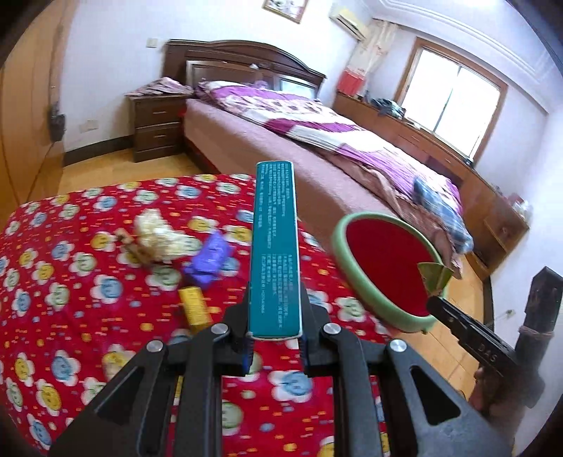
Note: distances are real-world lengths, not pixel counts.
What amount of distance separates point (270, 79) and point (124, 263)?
7.730 ft

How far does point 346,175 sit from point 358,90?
9.132ft

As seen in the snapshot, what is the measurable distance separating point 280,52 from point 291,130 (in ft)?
5.157

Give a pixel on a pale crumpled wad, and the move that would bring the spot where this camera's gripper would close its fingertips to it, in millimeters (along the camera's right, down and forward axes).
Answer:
(155, 236), offset (-131, -31, 73)

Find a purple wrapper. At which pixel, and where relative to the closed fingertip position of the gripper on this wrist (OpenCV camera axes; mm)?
[209,262], offset (-74, -2, 92)

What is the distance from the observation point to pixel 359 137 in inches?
57.83

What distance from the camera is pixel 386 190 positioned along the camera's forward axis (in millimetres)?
735

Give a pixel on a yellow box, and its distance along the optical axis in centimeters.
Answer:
(195, 308), 17.5 centimeters

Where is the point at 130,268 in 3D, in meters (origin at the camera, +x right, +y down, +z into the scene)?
(-0.174, 0.042, 0.208)

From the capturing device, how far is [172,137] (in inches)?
56.34

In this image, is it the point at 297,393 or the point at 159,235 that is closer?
the point at 297,393

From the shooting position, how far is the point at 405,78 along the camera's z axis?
224.2cm

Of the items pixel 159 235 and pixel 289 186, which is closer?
pixel 289 186

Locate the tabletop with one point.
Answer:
(70, 281)

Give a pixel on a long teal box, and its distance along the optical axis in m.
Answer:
(276, 246), 0.087 m

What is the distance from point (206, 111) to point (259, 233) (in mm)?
1449

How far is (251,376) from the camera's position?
0.534ft

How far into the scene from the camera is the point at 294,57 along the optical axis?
1.877m

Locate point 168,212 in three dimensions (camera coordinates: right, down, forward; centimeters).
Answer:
(-16.3, -3.0, 29.1)

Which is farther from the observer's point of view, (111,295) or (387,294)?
(387,294)

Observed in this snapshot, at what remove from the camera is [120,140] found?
4.459 feet

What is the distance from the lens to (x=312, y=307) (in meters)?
0.095
